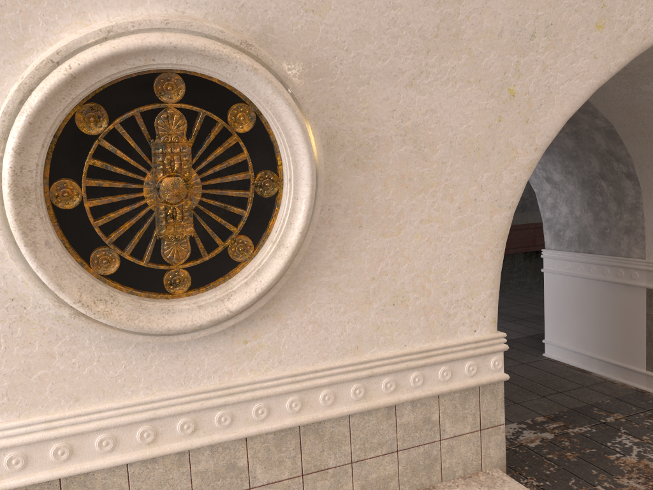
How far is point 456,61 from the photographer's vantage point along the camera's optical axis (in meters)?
2.38

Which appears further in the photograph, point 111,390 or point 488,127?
point 488,127

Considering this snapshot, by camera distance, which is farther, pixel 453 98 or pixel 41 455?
pixel 453 98

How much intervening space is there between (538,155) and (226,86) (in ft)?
5.27

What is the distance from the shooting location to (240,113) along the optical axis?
6.98ft

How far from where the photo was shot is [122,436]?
230 cm

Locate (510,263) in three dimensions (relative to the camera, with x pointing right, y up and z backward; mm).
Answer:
(4344, -429, -13352)

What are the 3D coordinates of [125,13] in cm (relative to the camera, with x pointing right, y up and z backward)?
(-65, 75, -183)

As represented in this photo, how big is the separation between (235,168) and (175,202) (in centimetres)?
52

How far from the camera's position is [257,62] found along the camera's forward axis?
6.59 feet

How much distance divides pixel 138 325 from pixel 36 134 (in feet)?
2.55

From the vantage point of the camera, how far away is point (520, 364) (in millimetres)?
6226

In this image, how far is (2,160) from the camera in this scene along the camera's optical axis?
73.8 inches

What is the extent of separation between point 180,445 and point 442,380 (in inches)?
51.5

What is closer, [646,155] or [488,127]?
[488,127]

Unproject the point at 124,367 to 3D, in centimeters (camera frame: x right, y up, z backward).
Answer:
(-81, -50, -228)

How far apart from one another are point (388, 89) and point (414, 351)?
1.26 m

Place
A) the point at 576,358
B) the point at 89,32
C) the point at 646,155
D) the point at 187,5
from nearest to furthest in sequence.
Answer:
the point at 89,32
the point at 187,5
the point at 646,155
the point at 576,358

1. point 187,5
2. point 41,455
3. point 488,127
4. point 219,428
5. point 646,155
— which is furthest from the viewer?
point 646,155

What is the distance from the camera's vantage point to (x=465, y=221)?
9.09 ft

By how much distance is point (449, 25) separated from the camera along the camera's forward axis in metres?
2.28

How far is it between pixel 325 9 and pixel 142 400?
1688 mm

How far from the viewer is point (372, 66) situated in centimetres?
226
